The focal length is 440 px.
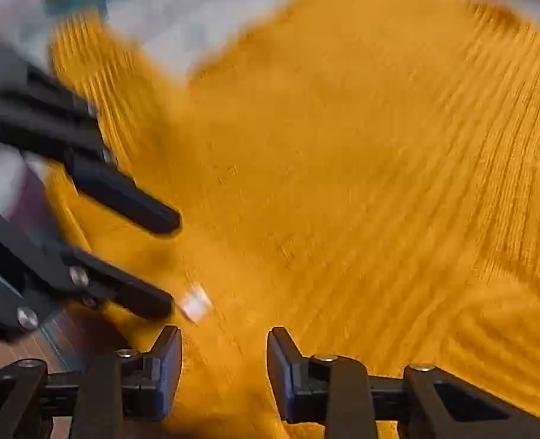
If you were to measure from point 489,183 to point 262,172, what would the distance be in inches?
5.17

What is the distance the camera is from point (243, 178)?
260mm

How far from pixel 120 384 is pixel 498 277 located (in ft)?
0.59

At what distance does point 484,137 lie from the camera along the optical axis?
24.7 cm

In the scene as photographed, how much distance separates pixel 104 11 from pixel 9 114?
400 millimetres

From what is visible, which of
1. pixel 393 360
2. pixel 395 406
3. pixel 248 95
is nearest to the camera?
pixel 395 406

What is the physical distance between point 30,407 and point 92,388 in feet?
0.04

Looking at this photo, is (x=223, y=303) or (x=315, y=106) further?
(x=315, y=106)

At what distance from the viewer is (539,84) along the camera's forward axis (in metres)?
0.26

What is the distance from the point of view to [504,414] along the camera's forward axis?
2.73 inches

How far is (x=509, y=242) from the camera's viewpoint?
202 mm

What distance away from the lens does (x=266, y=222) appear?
240mm

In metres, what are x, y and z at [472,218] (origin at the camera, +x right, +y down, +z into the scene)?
(0.106, -0.001, 0.215)

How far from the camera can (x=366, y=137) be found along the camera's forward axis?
26.2 cm

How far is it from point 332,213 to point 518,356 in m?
0.12

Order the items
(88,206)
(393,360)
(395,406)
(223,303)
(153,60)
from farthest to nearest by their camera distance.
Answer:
(153,60), (88,206), (223,303), (393,360), (395,406)

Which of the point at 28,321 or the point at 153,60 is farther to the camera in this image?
the point at 153,60

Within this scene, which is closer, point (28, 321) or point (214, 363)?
point (28, 321)

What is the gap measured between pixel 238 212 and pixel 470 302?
0.432 feet

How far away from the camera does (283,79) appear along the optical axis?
0.31m

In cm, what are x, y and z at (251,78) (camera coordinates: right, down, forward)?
(-1.2, -10.2, 31.3)

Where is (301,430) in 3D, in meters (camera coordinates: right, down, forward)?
(0.015, 0.089, 0.174)

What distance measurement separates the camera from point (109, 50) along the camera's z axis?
0.39 metres
